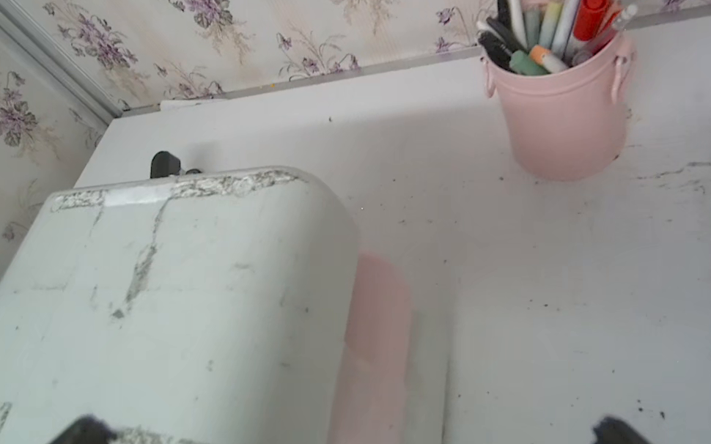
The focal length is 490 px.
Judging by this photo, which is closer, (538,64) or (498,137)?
(538,64)

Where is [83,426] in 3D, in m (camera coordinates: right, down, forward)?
(-0.050, 0.034, 0.093)

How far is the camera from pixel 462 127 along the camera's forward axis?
1.614ft

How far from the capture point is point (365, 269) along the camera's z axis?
0.864ft

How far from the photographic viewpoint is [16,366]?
0.226 m

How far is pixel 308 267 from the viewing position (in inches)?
8.00

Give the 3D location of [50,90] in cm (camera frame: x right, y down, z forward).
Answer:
(-49.8, -20.2, 77.0)

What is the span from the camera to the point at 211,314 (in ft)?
0.628

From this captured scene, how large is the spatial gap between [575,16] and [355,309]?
0.840 feet

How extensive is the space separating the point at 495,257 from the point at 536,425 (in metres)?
0.118

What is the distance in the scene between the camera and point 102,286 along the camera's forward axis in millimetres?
226

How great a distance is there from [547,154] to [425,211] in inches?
4.52

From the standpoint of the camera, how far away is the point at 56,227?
10.51 inches

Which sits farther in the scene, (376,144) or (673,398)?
(376,144)

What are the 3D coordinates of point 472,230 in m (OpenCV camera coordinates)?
(0.100, 0.005, 0.431)

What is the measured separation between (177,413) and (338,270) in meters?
0.083

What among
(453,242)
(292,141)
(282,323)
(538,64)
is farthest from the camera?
(292,141)

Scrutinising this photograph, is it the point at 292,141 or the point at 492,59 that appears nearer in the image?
the point at 492,59

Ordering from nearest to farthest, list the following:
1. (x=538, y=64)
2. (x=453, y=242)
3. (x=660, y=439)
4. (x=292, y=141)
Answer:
1. (x=660, y=439)
2. (x=538, y=64)
3. (x=453, y=242)
4. (x=292, y=141)

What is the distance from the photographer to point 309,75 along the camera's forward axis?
0.679 m

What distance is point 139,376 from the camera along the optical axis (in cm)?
19.2

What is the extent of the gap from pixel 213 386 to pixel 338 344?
0.062m

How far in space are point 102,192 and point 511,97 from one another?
11.36 inches
